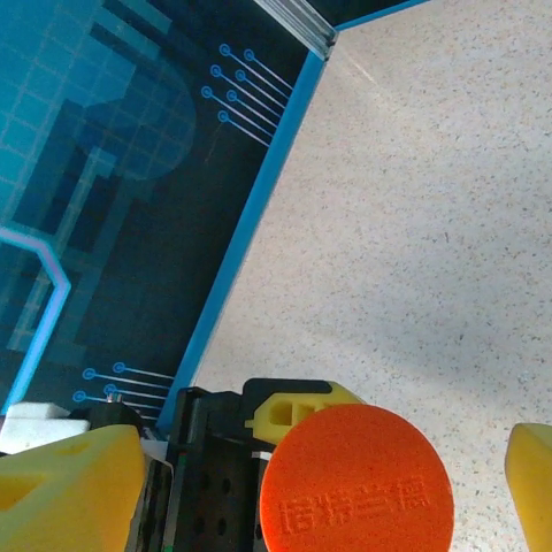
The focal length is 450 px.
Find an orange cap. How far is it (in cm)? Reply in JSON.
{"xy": [354, 482], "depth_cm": 10.6}
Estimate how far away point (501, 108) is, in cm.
44.5
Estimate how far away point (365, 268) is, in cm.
50.8
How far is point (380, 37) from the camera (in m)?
0.64
